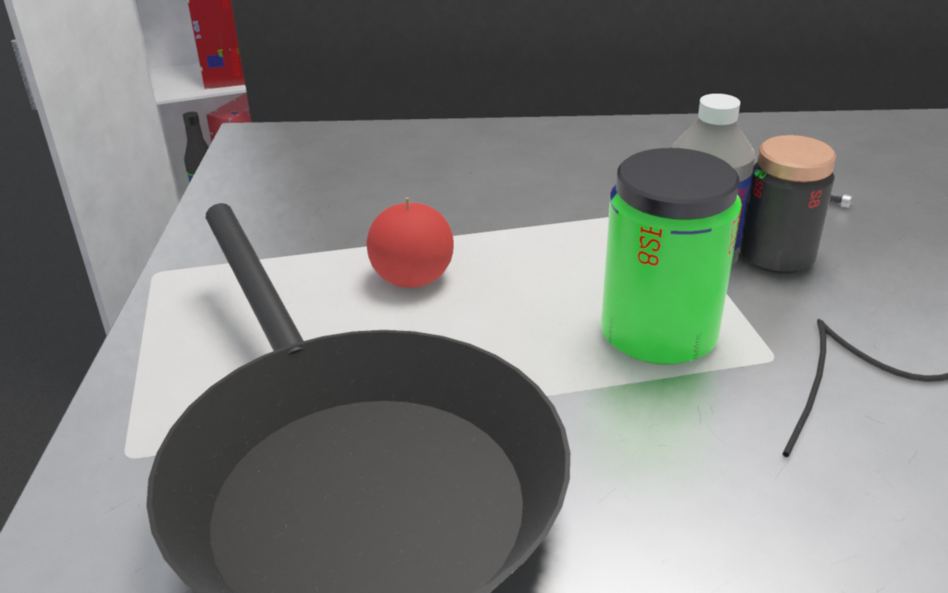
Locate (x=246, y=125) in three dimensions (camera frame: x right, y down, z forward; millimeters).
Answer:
(-256, -192, 1026)

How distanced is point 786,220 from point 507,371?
0.28 m

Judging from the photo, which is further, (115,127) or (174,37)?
(174,37)

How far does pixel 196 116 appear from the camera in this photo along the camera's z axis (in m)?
1.78

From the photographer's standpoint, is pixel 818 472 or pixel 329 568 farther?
pixel 818 472

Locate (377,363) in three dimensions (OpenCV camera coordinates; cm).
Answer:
(-6.6, 4.6, 62.3)

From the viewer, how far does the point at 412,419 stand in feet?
2.00

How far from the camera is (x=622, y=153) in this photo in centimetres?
94.8

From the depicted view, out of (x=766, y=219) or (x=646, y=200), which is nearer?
(x=646, y=200)

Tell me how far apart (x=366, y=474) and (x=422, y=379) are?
8.2cm

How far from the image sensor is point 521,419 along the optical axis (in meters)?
0.57

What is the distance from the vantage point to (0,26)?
12.929 ft

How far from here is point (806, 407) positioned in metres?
0.61

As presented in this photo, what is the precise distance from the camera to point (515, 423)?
1.900ft

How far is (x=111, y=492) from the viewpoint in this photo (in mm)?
565

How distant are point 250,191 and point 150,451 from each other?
14.24 inches

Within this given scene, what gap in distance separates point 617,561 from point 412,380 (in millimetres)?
187
